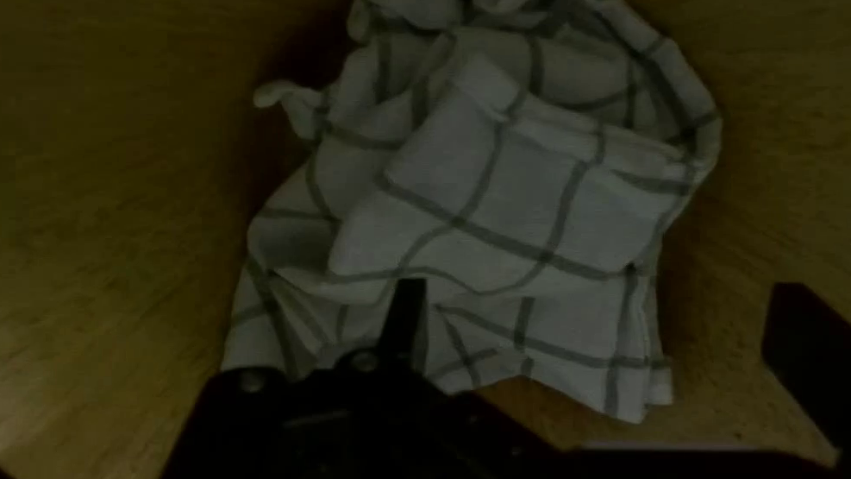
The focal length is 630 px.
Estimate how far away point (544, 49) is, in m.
0.190
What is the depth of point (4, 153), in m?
0.124
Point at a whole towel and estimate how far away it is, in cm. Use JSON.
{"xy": [510, 129], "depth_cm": 17.8}
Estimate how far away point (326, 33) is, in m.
0.198
